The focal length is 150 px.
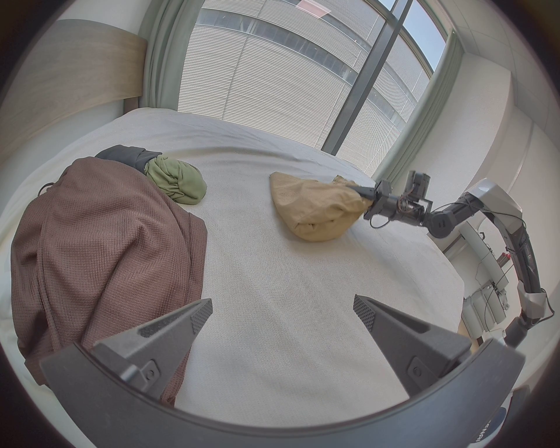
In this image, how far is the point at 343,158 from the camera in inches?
55.75

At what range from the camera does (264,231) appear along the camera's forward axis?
0.266 meters

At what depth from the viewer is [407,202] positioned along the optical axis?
293mm

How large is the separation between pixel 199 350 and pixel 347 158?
1738 mm

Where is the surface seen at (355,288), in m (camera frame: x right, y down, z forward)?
(0.136, 0.114, 0.244)

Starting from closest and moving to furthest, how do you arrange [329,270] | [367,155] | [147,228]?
[147,228] < [329,270] < [367,155]

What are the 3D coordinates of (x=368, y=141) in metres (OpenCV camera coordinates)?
(0.947, -0.883, 1.346)

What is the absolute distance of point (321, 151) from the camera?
1.162 meters

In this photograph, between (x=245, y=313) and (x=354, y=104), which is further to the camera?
(x=354, y=104)

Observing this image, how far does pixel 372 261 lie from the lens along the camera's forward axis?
0.320 metres

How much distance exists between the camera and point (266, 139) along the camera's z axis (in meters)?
0.773

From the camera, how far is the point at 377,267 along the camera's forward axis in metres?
0.313

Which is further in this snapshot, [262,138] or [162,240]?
[262,138]

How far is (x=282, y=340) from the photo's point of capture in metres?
0.148

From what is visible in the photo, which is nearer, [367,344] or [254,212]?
[367,344]

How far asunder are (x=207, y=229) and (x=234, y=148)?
357 millimetres

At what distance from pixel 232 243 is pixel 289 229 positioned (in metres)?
0.116

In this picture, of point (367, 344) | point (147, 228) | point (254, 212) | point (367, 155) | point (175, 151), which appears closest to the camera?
point (147, 228)

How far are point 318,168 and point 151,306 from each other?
0.761m

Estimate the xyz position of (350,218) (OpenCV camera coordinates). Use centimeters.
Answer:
(14.2, -1.4, 28.7)

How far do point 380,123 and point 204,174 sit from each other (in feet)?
5.879

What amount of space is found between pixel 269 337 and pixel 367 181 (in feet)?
4.024

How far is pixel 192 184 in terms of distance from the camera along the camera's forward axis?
24.0 cm
